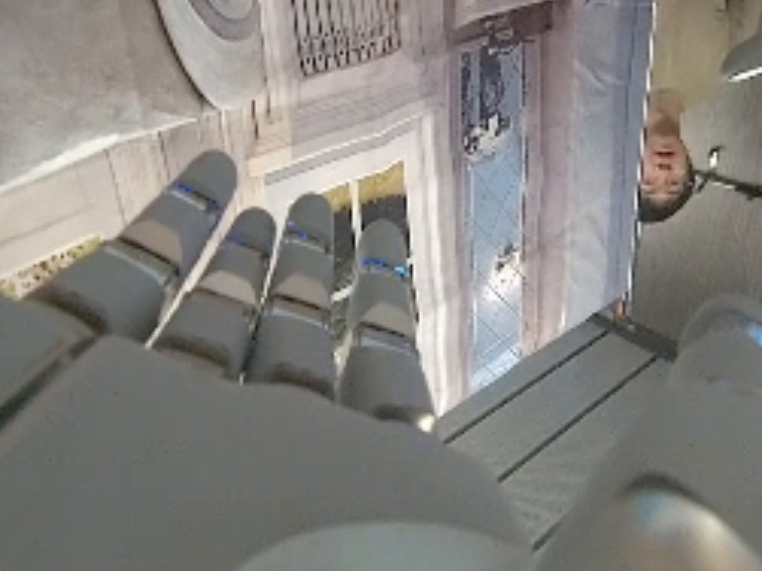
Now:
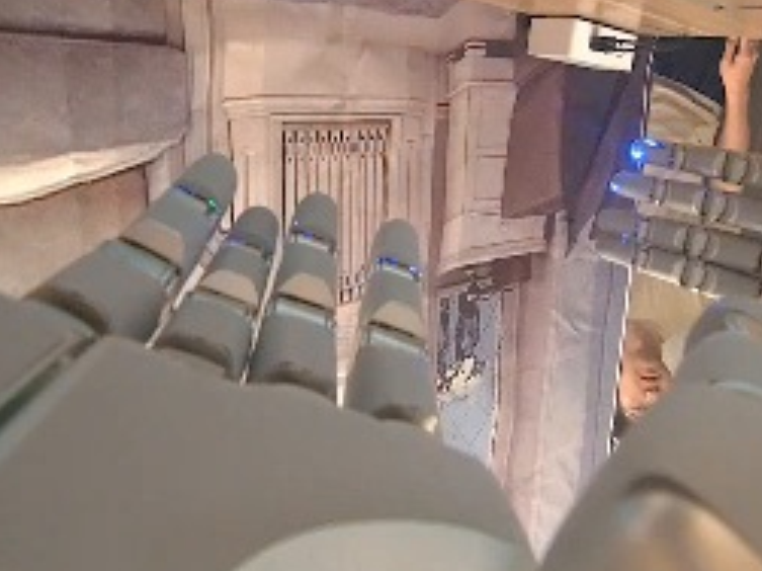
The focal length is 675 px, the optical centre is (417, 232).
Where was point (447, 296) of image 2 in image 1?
[468, 50]
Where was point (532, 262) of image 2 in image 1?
[552, 10]
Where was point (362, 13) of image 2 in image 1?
out of view
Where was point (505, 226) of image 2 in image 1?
out of view
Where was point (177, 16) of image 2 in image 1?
out of view
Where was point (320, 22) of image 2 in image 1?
out of view
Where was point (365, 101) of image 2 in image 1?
out of view
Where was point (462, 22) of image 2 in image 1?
out of view
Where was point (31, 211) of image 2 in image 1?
out of view
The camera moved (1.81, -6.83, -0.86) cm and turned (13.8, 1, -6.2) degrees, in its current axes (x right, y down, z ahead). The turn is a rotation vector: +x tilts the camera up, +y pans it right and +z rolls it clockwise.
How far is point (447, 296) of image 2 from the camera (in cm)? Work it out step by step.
In image 1: (468, 50)
Lens distortion: small, but non-square pixels can throw off triangulation
Depth ≈ 82.5 cm
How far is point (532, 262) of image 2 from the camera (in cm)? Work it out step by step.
In image 1: (552, 10)
Lens distortion: small, but non-square pixels can throw off triangulation
Depth ≈ 90.3 cm
